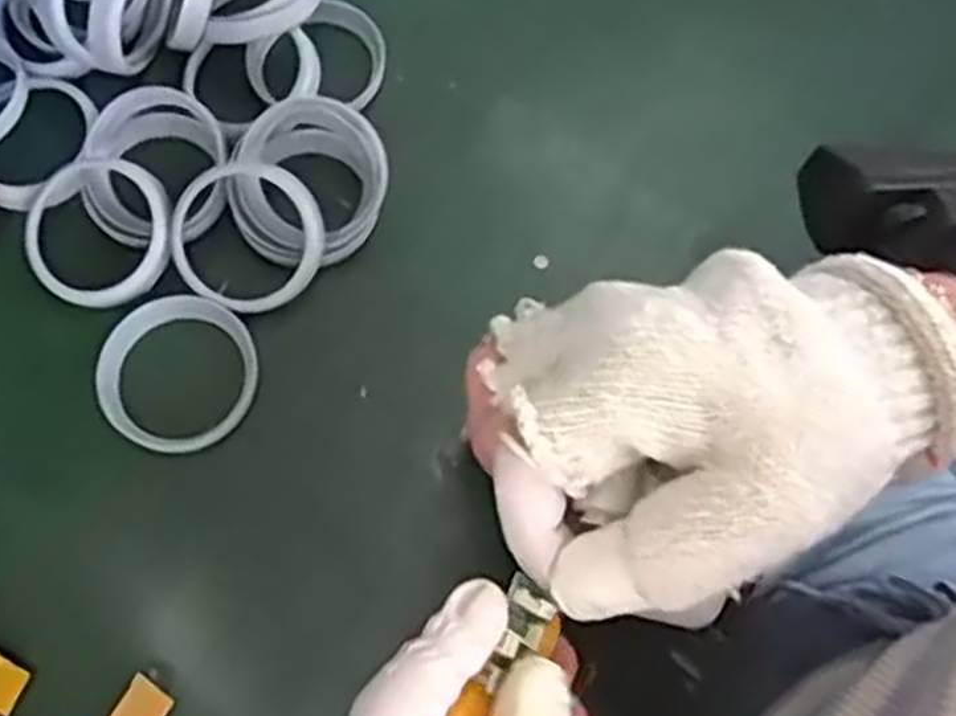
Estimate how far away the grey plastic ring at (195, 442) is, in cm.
38.9
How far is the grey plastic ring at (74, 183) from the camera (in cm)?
40.2
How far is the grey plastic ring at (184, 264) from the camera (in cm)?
39.3
